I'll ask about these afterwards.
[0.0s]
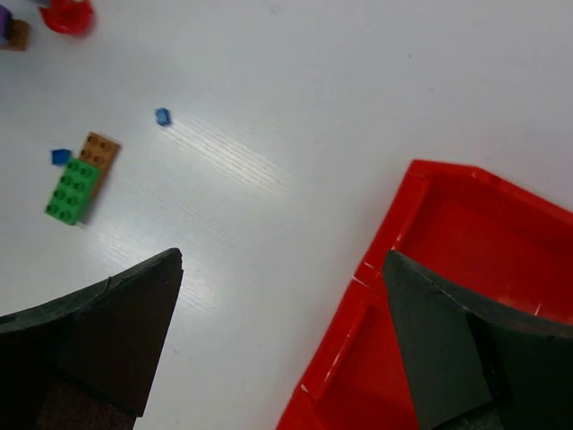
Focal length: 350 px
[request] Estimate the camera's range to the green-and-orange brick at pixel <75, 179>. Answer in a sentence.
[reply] Judging by eye, the green-and-orange brick at pixel <75, 179> is 35.2 centimeters from the camera.
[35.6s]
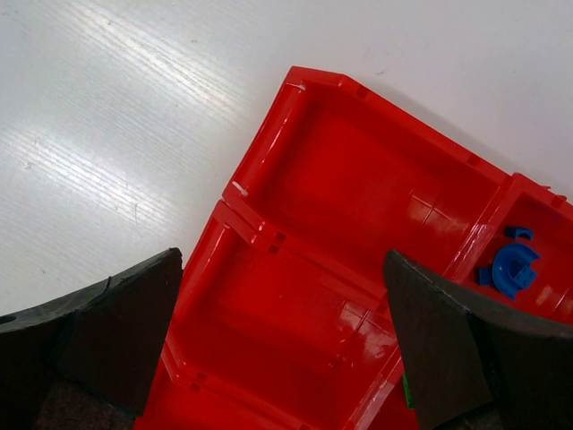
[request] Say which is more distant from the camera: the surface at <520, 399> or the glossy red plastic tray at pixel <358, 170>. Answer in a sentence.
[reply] Of the surface at <520, 399> and the glossy red plastic tray at pixel <358, 170>, the more remote from the camera is the glossy red plastic tray at pixel <358, 170>.
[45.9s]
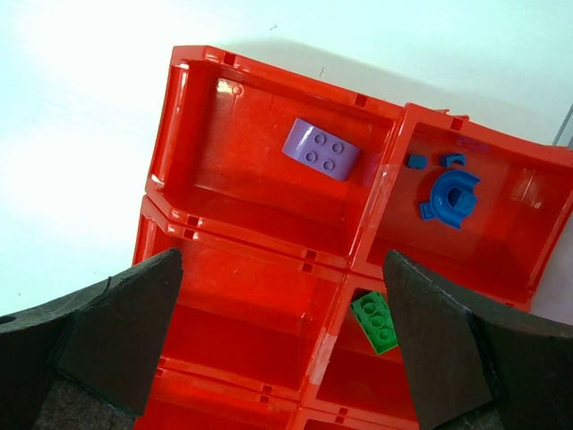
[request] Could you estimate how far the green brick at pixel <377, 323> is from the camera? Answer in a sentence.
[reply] The green brick at pixel <377, 323> is at a depth of 33.3 centimeters.
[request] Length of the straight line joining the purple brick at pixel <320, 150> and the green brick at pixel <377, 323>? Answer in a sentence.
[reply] From the purple brick at pixel <320, 150> to the green brick at pixel <377, 323> it is 17.2 centimeters.
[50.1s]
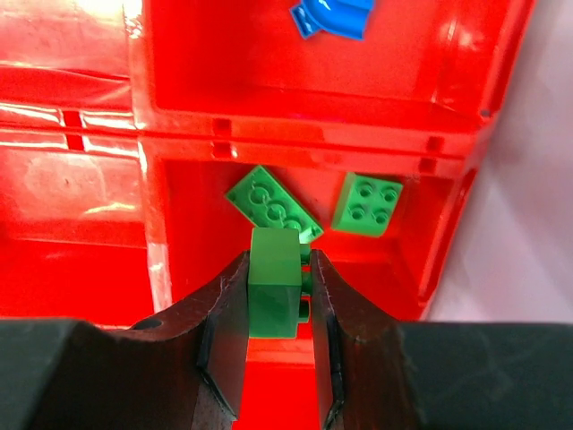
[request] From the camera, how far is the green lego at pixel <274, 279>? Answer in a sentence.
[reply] Relative to the camera, the green lego at pixel <274, 279> sits at a depth of 12.8 centimeters.
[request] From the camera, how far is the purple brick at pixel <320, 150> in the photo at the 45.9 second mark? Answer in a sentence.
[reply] Relative to the camera, the purple brick at pixel <320, 150> in the photo at the 45.9 second mark sits at a depth of 29.2 centimeters.
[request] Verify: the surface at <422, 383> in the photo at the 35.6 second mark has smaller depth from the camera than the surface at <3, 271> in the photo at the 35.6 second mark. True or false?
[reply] true
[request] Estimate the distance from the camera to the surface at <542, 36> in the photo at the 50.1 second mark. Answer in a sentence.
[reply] The z-distance from the camera to the surface at <542, 36> in the photo at the 50.1 second mark is 18.4 centimeters.
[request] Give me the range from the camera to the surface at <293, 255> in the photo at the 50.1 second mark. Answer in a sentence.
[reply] The range from the camera to the surface at <293, 255> in the photo at the 50.1 second mark is 13.7 centimeters.
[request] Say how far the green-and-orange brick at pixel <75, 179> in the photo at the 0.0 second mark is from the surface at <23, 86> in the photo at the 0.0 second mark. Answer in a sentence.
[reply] In the real scene, the green-and-orange brick at pixel <75, 179> in the photo at the 0.0 second mark and the surface at <23, 86> in the photo at the 0.0 second mark are separated by 13.6 centimeters, point to point.
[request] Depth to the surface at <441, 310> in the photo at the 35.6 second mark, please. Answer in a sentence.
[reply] Along the camera's viewing axis, the surface at <441, 310> in the photo at the 35.6 second mark is 9.0 centimeters out.
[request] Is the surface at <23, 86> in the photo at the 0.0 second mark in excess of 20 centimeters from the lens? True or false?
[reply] true
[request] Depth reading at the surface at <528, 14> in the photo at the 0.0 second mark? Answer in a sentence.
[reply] The surface at <528, 14> in the photo at the 0.0 second mark lies at roughly 34.1 centimeters from the camera.
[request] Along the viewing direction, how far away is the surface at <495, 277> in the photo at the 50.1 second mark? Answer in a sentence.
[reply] The surface at <495, 277> in the photo at the 50.1 second mark appears at a camera distance of 20.7 centimeters.
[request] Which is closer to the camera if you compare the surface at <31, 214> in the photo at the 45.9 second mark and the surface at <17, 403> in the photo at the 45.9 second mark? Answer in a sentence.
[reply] Between the surface at <31, 214> in the photo at the 45.9 second mark and the surface at <17, 403> in the photo at the 45.9 second mark, the lens is nearest to the surface at <17, 403> in the photo at the 45.9 second mark.
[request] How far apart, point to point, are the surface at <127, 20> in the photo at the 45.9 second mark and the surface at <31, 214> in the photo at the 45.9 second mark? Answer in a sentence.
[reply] Measured point to point, the surface at <127, 20> in the photo at the 45.9 second mark and the surface at <31, 214> in the photo at the 45.9 second mark are 20.1 centimeters apart.
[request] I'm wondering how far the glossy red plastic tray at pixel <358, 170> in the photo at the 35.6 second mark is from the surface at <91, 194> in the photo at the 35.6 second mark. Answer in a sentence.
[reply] From the surface at <91, 194> in the photo at the 35.6 second mark to the glossy red plastic tray at pixel <358, 170> in the photo at the 35.6 second mark it is 24.3 centimeters.
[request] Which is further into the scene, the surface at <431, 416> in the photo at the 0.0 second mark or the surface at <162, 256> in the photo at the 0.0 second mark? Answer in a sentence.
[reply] Of the surface at <431, 416> in the photo at the 0.0 second mark and the surface at <162, 256> in the photo at the 0.0 second mark, the one sitting further away is the surface at <162, 256> in the photo at the 0.0 second mark.
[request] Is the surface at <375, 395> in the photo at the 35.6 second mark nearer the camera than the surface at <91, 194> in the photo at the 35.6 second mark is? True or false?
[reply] true
